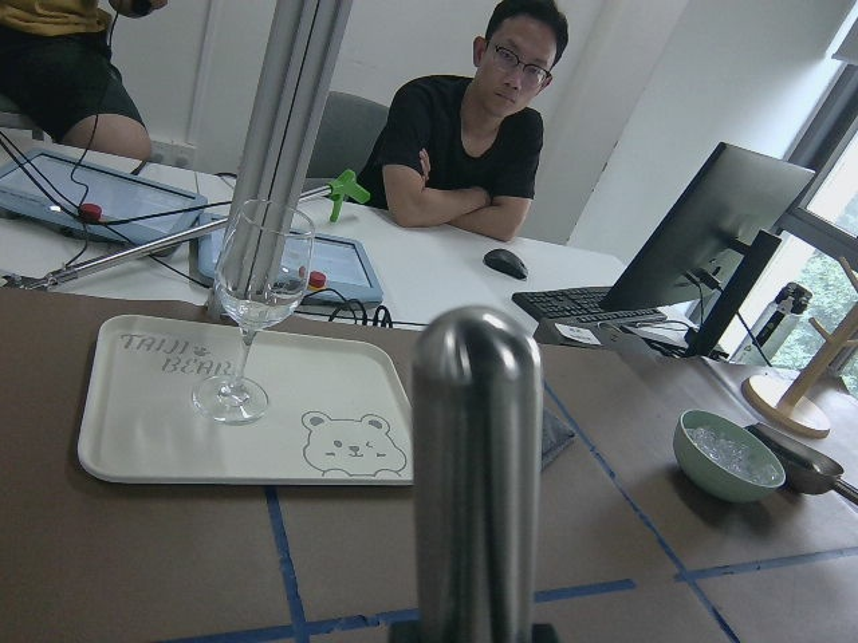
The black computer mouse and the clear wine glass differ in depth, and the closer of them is the clear wine glass.
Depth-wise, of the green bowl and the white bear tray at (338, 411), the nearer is the white bear tray.
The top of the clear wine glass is eight inches above the table.
